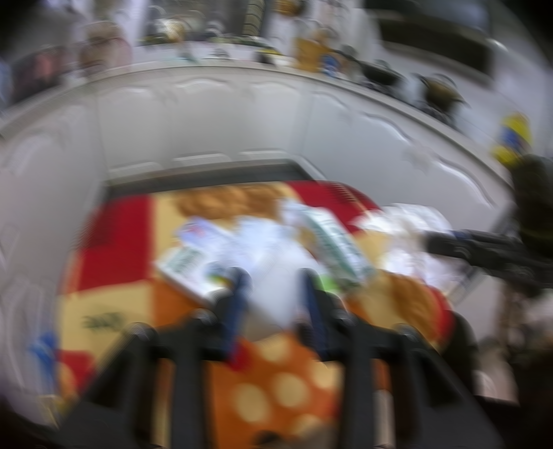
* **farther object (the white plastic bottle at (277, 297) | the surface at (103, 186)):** the surface at (103, 186)
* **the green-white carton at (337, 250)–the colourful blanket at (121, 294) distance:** 27.0 centimeters
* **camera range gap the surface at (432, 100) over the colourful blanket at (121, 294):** 49.0 centimeters
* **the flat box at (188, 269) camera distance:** 21.7 centimeters
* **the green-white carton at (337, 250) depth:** 24.8 centimeters
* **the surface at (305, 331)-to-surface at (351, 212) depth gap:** 18.1 centimeters
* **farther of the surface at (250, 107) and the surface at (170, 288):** the surface at (250, 107)
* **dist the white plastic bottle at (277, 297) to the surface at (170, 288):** 17.8 centimeters
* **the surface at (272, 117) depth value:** 128.0 centimeters
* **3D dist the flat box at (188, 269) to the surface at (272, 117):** 131.2 centimeters
